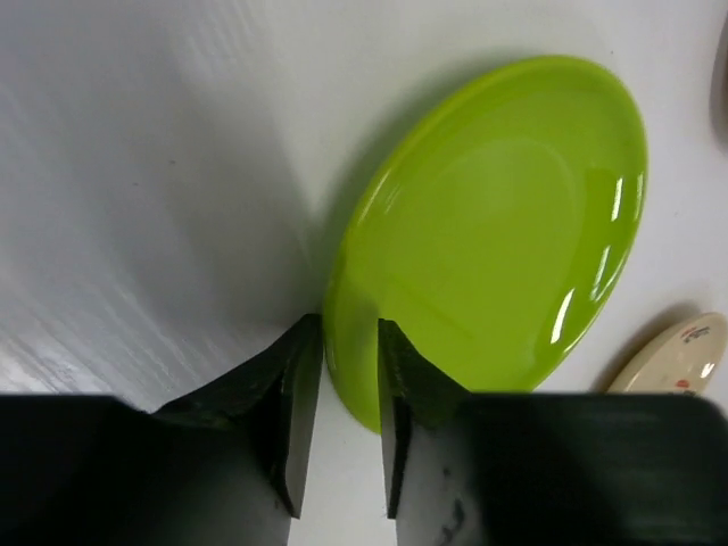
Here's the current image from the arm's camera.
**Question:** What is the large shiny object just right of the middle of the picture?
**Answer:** A green plate

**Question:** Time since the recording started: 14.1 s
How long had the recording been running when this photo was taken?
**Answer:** The recording had been running for 14.1 s.

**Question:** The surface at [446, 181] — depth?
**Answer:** Around 0.139 m.

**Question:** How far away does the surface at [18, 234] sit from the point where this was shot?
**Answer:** The surface at [18, 234] sits about 0.097 m away.

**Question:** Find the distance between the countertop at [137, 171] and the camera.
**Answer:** Somewhere near 0.103 m.

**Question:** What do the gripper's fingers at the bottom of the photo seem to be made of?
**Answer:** They seem to be made of dark plastic.

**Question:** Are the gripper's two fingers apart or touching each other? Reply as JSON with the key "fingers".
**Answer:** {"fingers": "apart"}

